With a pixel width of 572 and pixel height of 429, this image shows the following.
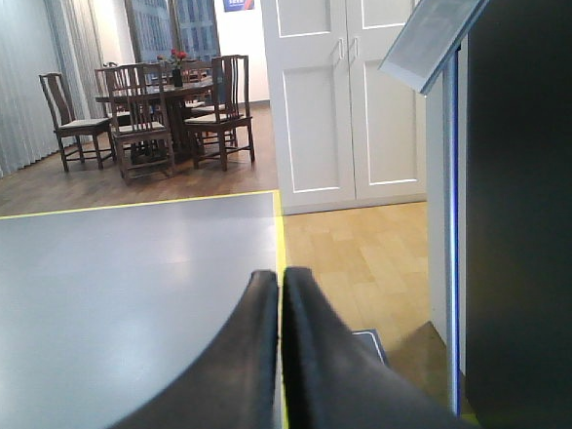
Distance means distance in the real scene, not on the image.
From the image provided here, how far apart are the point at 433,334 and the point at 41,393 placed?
50.59 inches

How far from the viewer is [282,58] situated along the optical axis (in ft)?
8.947

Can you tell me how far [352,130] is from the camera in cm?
290.1

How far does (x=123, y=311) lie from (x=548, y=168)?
57.75 inches

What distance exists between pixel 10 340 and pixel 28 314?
301 mm

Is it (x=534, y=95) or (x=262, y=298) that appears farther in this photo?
(x=534, y=95)

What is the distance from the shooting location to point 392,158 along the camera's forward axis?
9.786ft

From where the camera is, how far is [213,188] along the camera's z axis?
3.763 metres

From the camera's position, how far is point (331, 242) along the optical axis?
2624 mm

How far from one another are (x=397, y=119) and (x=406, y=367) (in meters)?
1.678

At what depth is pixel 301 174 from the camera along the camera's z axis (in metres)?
3.032

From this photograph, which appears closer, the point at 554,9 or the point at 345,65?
the point at 554,9

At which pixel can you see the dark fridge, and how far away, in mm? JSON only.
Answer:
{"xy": [530, 211], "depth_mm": 905}

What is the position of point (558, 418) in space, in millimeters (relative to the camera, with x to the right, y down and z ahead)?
(497, 371, 905)

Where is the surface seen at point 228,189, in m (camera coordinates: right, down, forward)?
(-0.447, -0.193, 3.712)

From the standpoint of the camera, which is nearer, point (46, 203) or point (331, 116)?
point (331, 116)

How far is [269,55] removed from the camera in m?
2.699

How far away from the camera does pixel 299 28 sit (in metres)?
2.665
